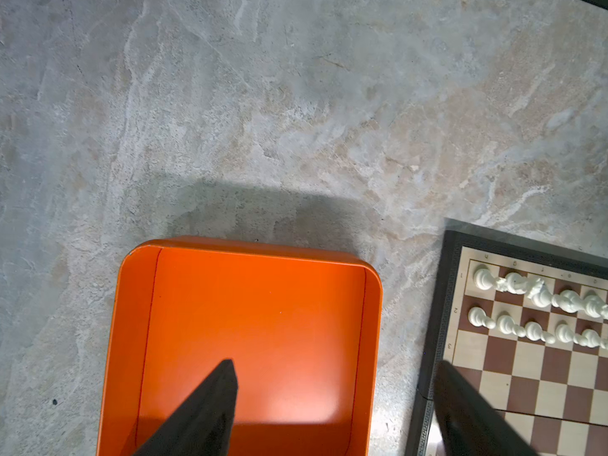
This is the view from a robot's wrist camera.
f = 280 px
Lateral shift needed to align the end effector with the orange tray seen at <279, 307>? Round it. -> 5 cm to the left, approximately.
Where does the white pawn seen at <478, 318> sit laterally compared with the fingertips? Round it. -> Approximately 13 cm to the right.
Along the approach direction, how far is the orange tray seen at <279, 307> past the fingertips? Round it. -> Approx. 13 cm.
